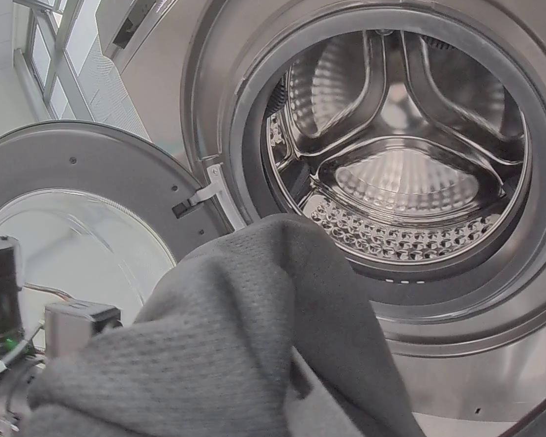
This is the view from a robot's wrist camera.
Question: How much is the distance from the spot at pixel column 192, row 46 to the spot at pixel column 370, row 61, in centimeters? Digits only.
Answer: 31.6

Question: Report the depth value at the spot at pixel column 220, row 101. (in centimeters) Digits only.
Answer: 24.9

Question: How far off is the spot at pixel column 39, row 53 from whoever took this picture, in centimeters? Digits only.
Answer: 190.8

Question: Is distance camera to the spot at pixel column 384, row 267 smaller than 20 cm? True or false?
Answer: false

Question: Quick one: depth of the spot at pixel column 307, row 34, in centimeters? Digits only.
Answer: 16.1

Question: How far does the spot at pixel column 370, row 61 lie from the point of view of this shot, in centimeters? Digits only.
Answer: 37.8

